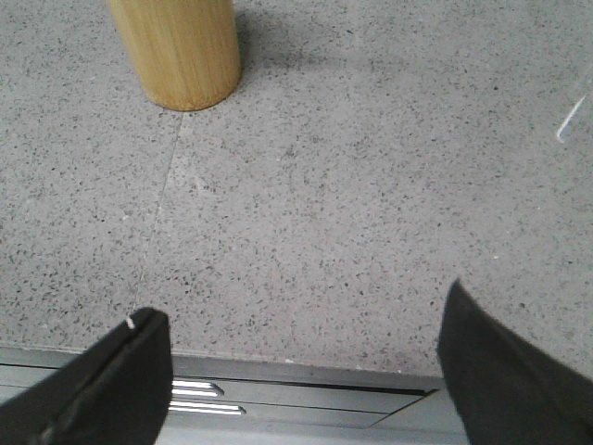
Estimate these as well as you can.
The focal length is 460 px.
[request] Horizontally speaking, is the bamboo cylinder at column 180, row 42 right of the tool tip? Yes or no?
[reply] no
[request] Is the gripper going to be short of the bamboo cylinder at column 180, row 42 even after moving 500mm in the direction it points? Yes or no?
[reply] no
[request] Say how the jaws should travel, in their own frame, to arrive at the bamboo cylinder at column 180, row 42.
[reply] 76mm left, 69mm up, 211mm forward
